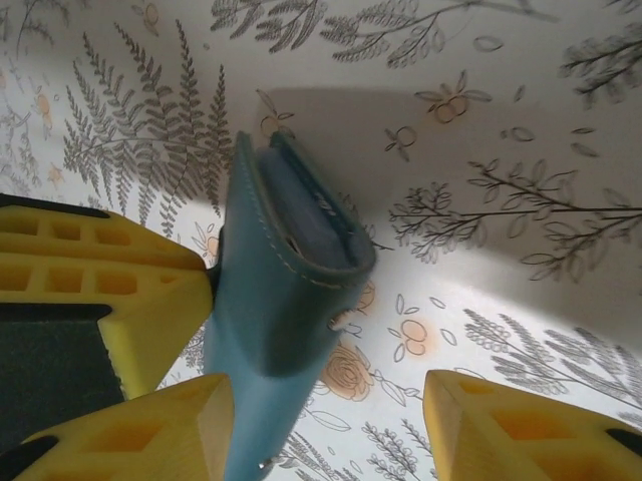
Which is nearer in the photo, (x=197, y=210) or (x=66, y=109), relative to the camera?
(x=197, y=210)

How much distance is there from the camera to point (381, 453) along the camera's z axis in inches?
6.34

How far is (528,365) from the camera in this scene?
11.4 cm

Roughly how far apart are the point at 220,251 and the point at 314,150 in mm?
46

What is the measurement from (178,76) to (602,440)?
174mm

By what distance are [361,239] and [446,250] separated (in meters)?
0.033

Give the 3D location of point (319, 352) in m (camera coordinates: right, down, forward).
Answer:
(-0.001, 0.028, 0.098)

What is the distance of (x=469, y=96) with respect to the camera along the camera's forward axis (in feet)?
0.330

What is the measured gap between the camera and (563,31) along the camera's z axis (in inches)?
3.37

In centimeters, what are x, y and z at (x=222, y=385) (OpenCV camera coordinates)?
(-2.2, 3.2, 8.5)

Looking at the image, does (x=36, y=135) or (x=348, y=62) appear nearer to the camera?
(x=348, y=62)

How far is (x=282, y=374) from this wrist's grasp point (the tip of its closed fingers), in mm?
13

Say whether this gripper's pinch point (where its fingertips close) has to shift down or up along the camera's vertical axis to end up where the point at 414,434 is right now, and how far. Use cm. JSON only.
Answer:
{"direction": "down", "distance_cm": 3.8}

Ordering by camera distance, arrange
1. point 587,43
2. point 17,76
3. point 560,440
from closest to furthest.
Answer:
point 560,440, point 587,43, point 17,76

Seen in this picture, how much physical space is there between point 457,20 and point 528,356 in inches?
3.69

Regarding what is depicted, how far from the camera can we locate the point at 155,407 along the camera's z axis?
2.87 inches

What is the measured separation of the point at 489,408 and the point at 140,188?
0.622 ft

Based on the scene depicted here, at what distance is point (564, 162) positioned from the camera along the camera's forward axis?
0.306 feet

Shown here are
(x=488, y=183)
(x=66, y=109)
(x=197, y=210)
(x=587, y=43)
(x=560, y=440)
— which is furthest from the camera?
(x=66, y=109)

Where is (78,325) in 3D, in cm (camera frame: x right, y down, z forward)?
(-5.5, 1.9, 8.7)

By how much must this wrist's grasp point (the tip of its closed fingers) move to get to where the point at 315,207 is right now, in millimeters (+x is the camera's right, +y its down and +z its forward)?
(-4, -44, 15)

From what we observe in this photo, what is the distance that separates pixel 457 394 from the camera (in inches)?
3.01

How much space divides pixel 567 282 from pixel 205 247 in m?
0.146

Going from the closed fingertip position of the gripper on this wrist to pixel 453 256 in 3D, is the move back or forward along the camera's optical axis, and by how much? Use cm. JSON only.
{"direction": "forward", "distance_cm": 2.3}

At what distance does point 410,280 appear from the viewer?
0.128 metres

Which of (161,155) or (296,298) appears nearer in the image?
(296,298)

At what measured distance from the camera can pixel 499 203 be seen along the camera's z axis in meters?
0.105
